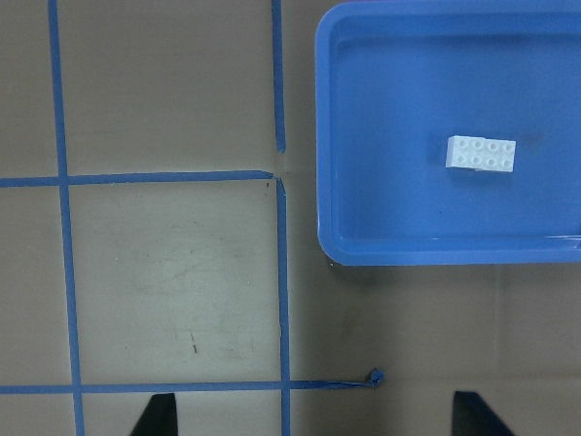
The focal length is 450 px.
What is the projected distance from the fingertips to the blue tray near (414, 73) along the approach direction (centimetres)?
Around 34.6 cm.
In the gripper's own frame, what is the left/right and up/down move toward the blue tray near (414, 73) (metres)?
Right by 0.126 m, up by 0.193 m.
